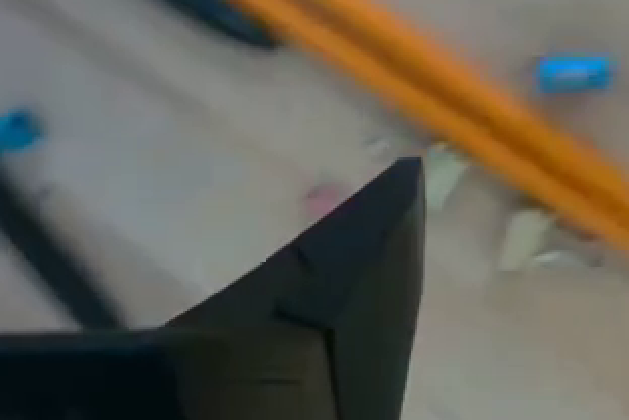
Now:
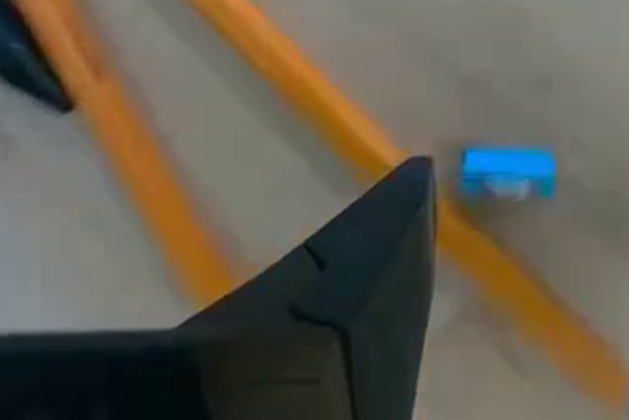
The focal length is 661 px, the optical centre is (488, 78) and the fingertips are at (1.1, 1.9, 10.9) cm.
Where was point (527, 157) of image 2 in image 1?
[586, 60]
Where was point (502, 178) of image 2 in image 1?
[570, 77]
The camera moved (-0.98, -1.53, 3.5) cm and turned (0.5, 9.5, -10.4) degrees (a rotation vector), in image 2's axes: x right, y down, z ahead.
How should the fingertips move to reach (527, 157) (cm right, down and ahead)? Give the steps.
Same point in image 1: (586, 60)
Lens distortion: small
Without the rotation = (586, 60) rotated by (-0.5, -9.5, 10.4) degrees = (477, 74)
Shift in y = 74 − 157 = -83 px
Pixels from centre = 74 − 78 = -4 px
Depth = (focal length × move down − pixels from centre × move ahead) ÷ shift = (661 × (-1.53) − (-4) × 3.5) ÷ (-83) = (-1011.33 − (-14)) ÷ (-83) = -997.33 ÷ (-83) = 12.0 cm
Right of the camera = (x − centre x) × depth ÷ focal length = (527 − 488) × 12.0 ÷ 661 = 0.7 cm
Down from the camera = (y − centre y) × depth ÷ focal length = (157 − 78) × 12.0 ÷ 661 = 1.4 cm
Offset = (right, down, depth) − fingertips = (0.7, 1.4, 12.0) − (1.1, 1.9, 10.9) = (-0.4, -0.5, 1.1) cm
Between the fingers? maybe
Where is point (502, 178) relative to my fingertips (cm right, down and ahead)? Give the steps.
Same point in image 1: (570, 77)
Lens distortion: small
Without the rotation = (570, 77) rotated by (-0.5, -9.5, 10.4) degrees = (459, 88)
Shift in y = 88 − 178 = -90 px
Pixels from centre = 88 − 78 = 10 px
Depth = (focal length × move down − pixels from centre × move ahead) ÷ shift = (661 × (-1.53) − 10 × 3.5) ÷ (-90) = (-1011.33 − 35) ÷ (-90) = -1046.33 ÷ (-90) = 11.6 cm
Right of the camera = (x − centre x) × depth ÷ focal length = (502 − 488) × 11.6 ÷ 661 = 0.2 cm
Down from the camera = (y − centre y) × depth ÷ focal length = (178 − 78) × 11.6 ÷ 661 = 1.8 cm
Offset = (right, down, depth) − fingertips = (0.2, 1.8, 11.6) − (1.1, 1.9, 10.9) = (-0.9, -0.1, 0.7) cm
Between the fingers? maybe
